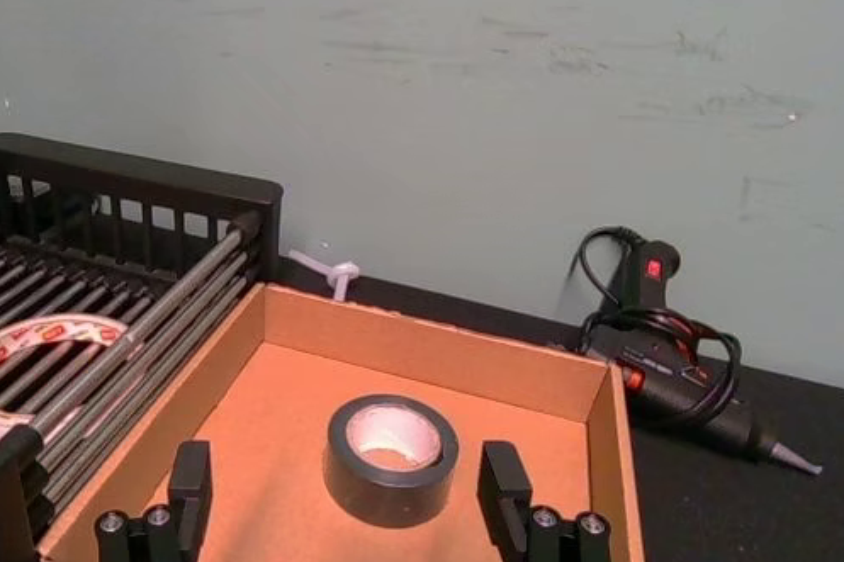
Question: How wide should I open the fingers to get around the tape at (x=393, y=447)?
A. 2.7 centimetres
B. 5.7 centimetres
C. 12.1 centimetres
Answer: B. 5.7 centimetres

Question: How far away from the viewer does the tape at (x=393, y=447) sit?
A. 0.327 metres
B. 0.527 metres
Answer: A. 0.327 metres

